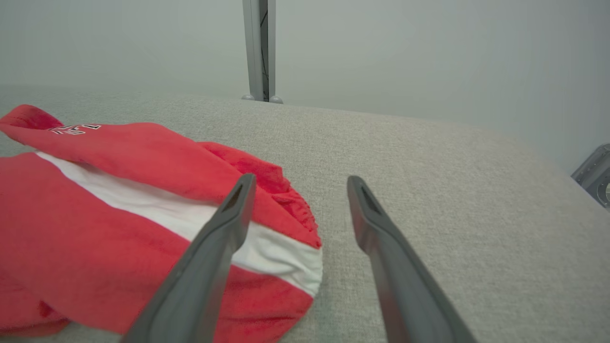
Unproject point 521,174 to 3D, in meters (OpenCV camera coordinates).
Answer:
(0.239, 0.006, 0.248)

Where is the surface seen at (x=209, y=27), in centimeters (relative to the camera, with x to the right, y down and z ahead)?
(-22.7, -33.8, 55.1)

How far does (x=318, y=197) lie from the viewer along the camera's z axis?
194 mm

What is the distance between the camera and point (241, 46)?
574 mm

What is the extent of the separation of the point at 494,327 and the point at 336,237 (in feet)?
0.344

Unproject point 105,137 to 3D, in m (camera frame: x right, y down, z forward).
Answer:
(-0.139, -0.022, 0.159)

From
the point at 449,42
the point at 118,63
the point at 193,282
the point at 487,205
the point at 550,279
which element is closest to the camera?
the point at 193,282

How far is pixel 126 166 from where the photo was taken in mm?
132

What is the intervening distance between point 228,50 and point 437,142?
532 millimetres

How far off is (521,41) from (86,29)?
106.1 cm

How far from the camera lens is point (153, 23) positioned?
1.808 feet

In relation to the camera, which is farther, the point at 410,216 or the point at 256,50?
the point at 256,50

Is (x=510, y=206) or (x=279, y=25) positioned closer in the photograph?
(x=510, y=206)

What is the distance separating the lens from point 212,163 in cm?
14.2

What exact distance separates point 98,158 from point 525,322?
0.904ft

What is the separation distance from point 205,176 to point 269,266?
0.203ft

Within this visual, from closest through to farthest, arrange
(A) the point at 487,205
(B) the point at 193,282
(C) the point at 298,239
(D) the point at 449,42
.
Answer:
1. (B) the point at 193,282
2. (C) the point at 298,239
3. (A) the point at 487,205
4. (D) the point at 449,42

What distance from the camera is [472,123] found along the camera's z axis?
0.642m

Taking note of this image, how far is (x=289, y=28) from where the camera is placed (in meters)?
0.546

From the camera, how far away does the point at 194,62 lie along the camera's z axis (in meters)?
0.602

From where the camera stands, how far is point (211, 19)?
54.1cm

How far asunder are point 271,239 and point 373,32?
57.2 centimetres

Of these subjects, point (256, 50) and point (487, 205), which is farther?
point (256, 50)
